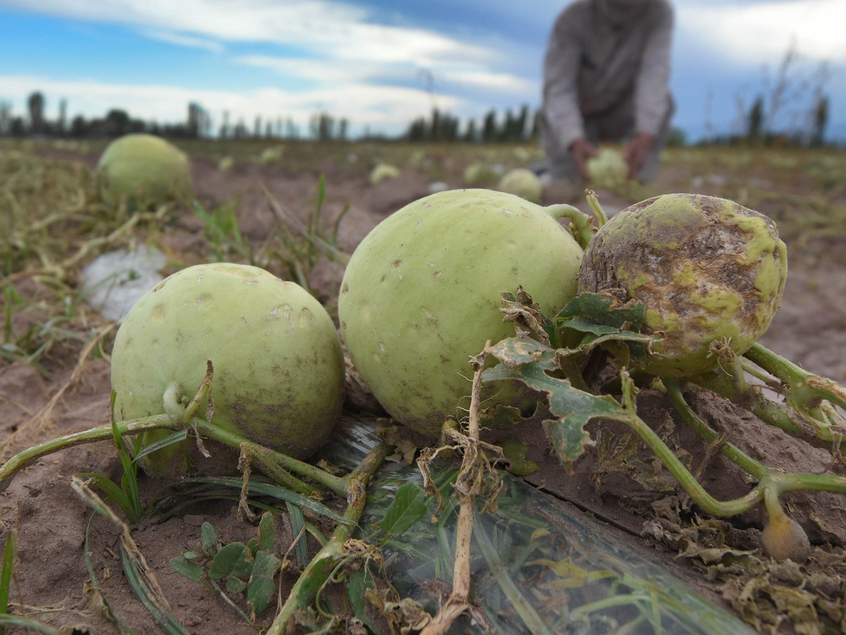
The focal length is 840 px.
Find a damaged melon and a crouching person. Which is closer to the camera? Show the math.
Damaged melon: at (692, 276), depth ≈ 70.6 cm
Crouching person: at (609, 69), depth ≈ 327.4 cm
Compare the depths: 70.6 < 327.4
Answer: damaged melon
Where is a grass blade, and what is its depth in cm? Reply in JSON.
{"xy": [272, 493], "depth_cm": 78.6}
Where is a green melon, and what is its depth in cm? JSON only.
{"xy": [447, 295], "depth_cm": 76.6}
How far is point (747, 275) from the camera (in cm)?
71.2
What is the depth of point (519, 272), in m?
0.77
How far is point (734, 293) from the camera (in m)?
0.70
